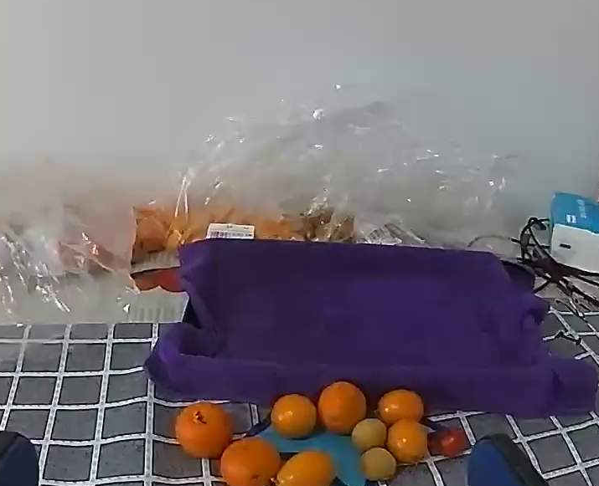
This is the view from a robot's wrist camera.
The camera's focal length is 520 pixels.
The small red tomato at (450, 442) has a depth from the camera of 35.6cm.
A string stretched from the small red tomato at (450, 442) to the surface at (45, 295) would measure 39.9cm.
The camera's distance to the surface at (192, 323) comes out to 45.5cm.
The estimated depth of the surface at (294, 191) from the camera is 64.5cm.
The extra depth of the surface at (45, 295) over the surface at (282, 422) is 10.7cm.
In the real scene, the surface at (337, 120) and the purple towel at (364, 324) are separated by 28.1cm, point to point.
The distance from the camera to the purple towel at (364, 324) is 49.8cm.
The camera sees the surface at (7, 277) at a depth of 46.5cm.
